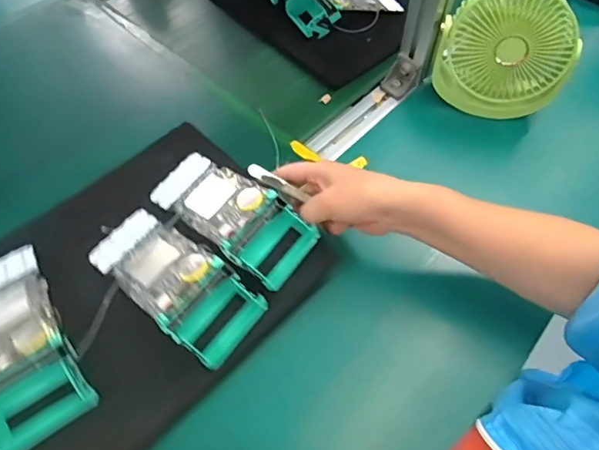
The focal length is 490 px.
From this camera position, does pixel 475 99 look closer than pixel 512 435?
No

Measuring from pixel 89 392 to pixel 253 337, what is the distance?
0.432ft

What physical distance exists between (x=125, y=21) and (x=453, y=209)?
0.539 m

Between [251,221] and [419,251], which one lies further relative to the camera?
[419,251]

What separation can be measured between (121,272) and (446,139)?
0.463m

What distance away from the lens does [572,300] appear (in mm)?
410

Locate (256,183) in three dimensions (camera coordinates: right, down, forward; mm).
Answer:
(-40, -42, 482)

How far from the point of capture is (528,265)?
0.414 metres

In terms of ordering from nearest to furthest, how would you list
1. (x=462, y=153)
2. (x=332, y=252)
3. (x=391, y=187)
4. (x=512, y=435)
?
(x=512, y=435), (x=391, y=187), (x=332, y=252), (x=462, y=153)

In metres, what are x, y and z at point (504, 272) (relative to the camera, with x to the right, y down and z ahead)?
(0.187, 0.042, 0.432)

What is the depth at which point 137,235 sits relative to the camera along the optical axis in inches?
19.46

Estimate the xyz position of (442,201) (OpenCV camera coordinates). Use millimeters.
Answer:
(128, -22, 425)

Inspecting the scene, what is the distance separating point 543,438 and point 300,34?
57.7 centimetres

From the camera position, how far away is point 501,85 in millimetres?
585

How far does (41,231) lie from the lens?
1.716ft

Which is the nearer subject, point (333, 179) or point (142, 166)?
point (333, 179)

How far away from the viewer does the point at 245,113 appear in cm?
60.8

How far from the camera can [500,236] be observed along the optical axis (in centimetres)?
41.2

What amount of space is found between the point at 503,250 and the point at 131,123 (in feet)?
1.558

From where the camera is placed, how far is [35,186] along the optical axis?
61.4cm

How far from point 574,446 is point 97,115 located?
2.059 ft

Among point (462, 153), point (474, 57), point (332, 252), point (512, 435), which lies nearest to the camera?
point (512, 435)

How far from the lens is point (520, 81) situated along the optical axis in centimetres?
58.7
